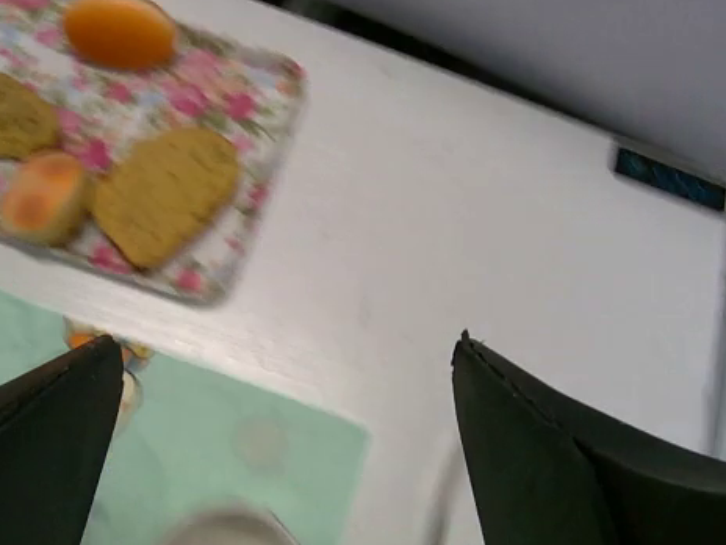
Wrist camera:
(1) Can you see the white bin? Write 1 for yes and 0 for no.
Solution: 0
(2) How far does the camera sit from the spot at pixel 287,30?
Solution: about 0.510 metres
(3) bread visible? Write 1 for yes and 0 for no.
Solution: 1
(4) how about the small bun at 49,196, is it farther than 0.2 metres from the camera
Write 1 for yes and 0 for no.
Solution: 1
